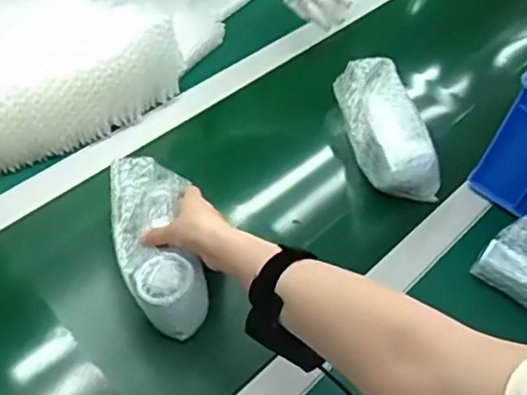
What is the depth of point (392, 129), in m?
0.74
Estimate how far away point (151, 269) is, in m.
0.61
